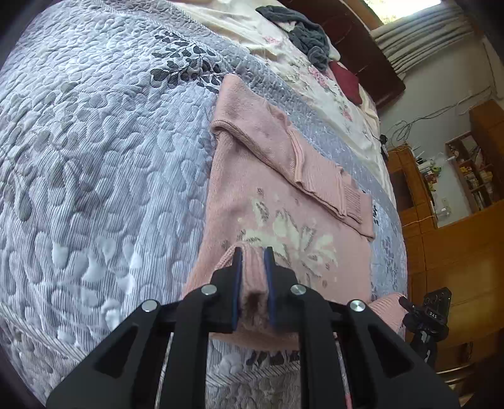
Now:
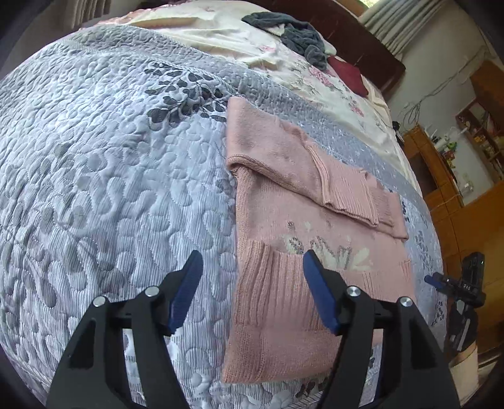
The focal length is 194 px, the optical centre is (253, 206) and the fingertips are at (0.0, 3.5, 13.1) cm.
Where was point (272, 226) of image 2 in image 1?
[242, 188]
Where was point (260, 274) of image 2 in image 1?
[224, 227]
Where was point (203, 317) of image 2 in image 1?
[163, 253]
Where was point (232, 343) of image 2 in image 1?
[188, 288]
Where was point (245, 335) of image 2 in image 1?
[201, 283]
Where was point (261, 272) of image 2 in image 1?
[225, 225]
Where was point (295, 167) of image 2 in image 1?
[273, 145]
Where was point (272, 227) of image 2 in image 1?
[242, 188]
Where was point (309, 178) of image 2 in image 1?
[284, 157]
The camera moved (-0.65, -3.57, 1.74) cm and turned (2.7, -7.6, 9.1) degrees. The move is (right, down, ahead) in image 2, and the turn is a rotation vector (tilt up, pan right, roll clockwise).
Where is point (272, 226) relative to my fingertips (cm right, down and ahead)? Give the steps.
Same point in image 1: (242, 188)
Lens distortion: small
Corrected for the turn = (242, 188) rotated by (-2.7, 7.6, -9.1) degrees = (266, 197)
Parallax in y = 197 - 226 = -29 px
Pixels from centre = 197 - 206 = -9 px
Depth = (focal length * move down - pixels from centre * move ahead) / parallax = (194 * (-3.57) - (-9) * 1.74) / (-29) = (-692.58 - (-15.66)) / (-29) = -676.92 / (-29) = 23.3 cm
Right of the camera = (x - centre x) * depth / focal length = (272 - 253) * 23.3 / 194 = 2.3 cm
Down from the camera = (y - centre y) * depth / focal length = (226 - 206) * 23.3 / 194 = 2.4 cm
Offset = (right, down, depth) - fingertips = (2.3, 2.4, 23.3) - (0.0, 3.5, 13.1) = (2.3, -1.1, 10.2) cm
Would the fingertips close on that exact spot? no
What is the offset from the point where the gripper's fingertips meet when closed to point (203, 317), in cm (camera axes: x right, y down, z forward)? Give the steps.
Same point in image 1: (163, 253)
Lens distortion: too large to triangulate
Depth by eye: about 14.2 cm
Right of the camera: about -4.3 cm
Down from the camera: about 9.5 cm
Offset = (right, down, depth) - fingertips = (-4.3, 9.5, 14.2) - (0.0, 3.5, 13.1) = (-4.3, 6.0, 1.1) cm
Would the fingertips close on that exact spot? no
